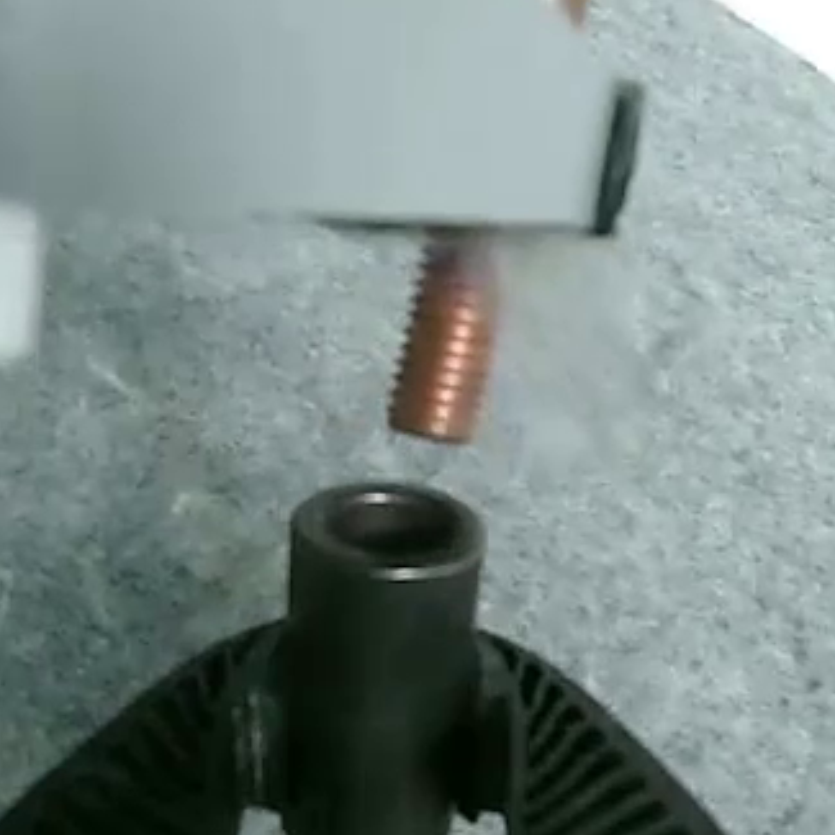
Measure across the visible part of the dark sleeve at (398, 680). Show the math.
True size: about 2.1 cm
Edge pixels: (273, 655), (479, 697)
Apparent size = sqrt((479 - 273)^2 + (697 - 655)^2) = 210 px
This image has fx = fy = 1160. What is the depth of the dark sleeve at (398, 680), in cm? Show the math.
Distance = focal length * true size / apparent size = 1160 * 2.1 / 210 = 11.6 cm
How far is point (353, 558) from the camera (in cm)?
10.3
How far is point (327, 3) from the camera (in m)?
0.06
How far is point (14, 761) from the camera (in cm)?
18.4
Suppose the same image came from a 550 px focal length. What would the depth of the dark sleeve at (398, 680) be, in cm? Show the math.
Distance = focal length * true size / apparent size = 550 * 2.1 / 210 = 5.5 cm
